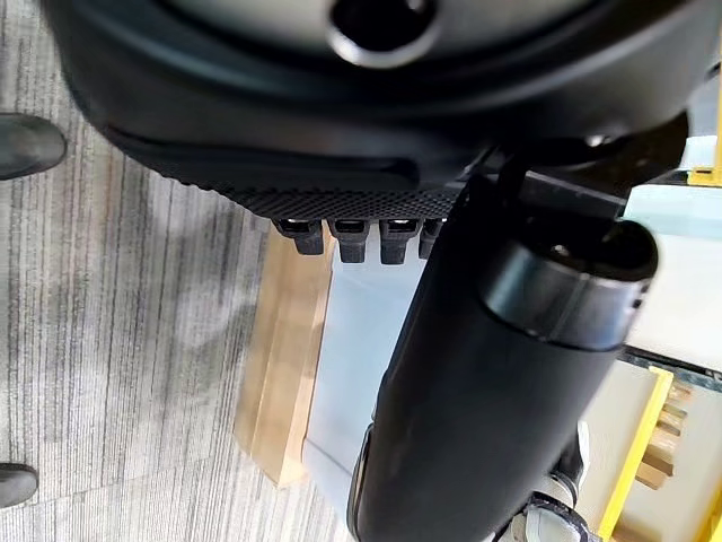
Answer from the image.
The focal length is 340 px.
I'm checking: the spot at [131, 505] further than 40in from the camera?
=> No
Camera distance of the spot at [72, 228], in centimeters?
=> About 43.3cm
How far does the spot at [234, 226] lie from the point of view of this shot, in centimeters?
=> About 54.6cm
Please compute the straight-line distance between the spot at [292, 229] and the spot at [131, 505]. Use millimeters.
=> About 695mm
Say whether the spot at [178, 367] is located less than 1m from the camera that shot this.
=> Yes
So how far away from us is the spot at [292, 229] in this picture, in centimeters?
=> About 13.2cm
